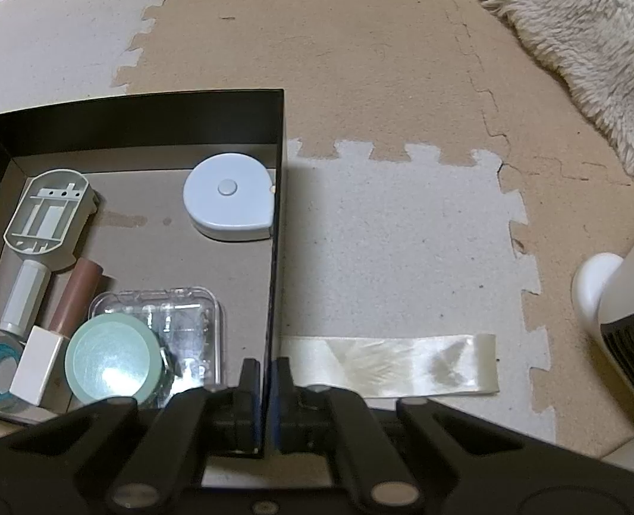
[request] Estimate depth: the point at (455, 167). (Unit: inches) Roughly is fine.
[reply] 11
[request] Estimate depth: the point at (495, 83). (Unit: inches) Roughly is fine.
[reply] 13
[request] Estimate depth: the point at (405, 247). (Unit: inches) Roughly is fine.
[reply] 10
